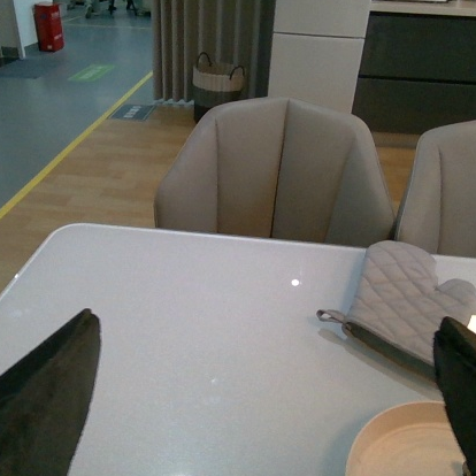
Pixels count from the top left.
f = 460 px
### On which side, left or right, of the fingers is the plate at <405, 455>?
Right.

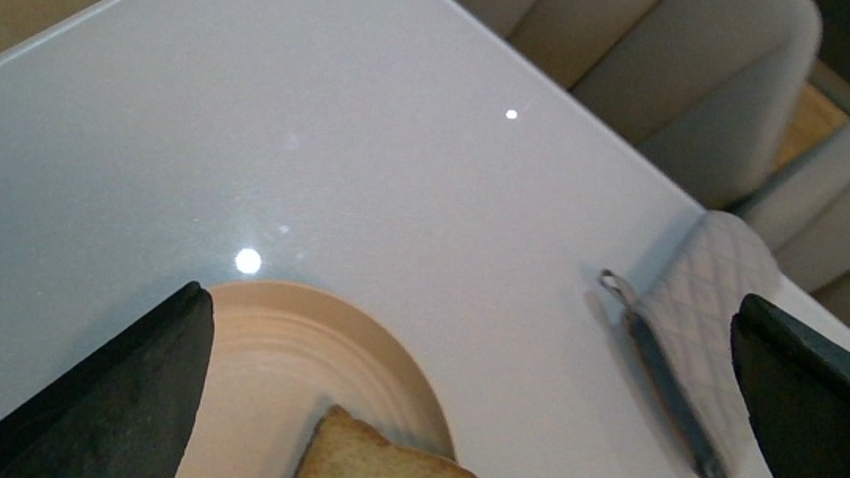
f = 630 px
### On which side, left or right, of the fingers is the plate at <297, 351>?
Left.

